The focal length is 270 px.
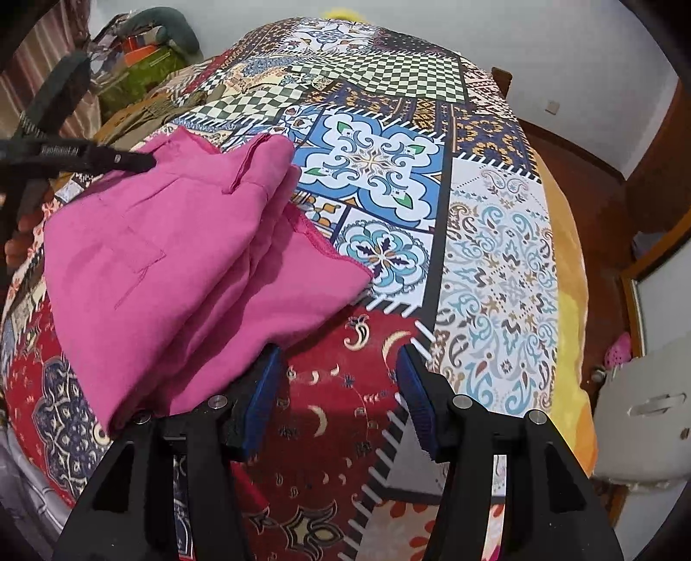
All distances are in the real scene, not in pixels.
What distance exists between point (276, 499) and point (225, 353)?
0.071 meters

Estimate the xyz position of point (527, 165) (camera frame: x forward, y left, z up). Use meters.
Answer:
(0.200, -0.193, 0.123)

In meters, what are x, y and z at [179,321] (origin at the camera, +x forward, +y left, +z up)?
(0.090, 0.061, -0.013)

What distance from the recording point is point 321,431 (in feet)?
0.359

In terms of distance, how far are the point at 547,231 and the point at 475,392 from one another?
15.3 cm

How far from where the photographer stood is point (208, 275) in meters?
0.098

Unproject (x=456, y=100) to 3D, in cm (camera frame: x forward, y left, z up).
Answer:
(28.0, -16.7, 26.2)

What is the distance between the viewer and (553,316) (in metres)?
0.142

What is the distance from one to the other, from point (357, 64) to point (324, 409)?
0.522 metres

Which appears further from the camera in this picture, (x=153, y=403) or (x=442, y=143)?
(x=442, y=143)

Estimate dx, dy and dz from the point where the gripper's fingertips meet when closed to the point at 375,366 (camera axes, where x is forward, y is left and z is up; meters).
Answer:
(0.002, -0.018, -0.004)

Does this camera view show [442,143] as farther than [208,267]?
Yes

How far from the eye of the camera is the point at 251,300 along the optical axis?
0.388 ft

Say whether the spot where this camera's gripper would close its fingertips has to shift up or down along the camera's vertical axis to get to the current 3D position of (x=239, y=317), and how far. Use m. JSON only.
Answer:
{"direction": "up", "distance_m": 0.023}

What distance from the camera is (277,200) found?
0.138 metres

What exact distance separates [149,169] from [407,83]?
0.376m

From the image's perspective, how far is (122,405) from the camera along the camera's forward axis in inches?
2.60

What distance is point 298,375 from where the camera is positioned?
0.404 ft

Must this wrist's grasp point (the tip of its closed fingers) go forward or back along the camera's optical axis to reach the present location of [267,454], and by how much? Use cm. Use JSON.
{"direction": "back", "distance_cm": 3.2}

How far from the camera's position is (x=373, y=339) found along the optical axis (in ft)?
0.457

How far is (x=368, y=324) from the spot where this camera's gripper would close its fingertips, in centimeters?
2.7

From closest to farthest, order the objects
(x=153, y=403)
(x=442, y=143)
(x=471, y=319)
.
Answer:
(x=153, y=403) < (x=471, y=319) < (x=442, y=143)

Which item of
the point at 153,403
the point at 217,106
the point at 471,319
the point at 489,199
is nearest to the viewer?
the point at 153,403

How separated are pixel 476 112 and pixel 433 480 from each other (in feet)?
1.274

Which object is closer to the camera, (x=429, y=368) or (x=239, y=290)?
(x=239, y=290)

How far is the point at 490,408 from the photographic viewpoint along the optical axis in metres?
0.120

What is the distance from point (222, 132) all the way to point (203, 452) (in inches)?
11.77
